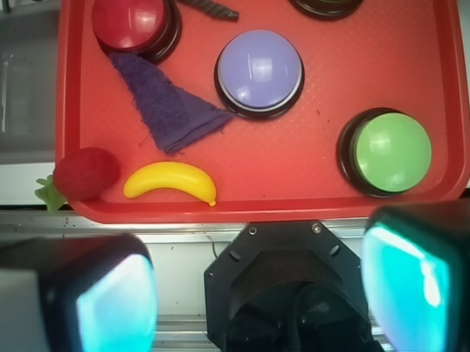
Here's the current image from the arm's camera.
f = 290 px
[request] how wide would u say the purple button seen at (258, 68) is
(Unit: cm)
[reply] 7.9
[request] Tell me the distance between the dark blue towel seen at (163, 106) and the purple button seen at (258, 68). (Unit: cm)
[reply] 9.6
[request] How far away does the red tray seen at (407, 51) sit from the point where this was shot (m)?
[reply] 0.294
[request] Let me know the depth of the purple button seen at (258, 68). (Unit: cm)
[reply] 25.0
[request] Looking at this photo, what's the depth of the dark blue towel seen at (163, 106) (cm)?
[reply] 26.7
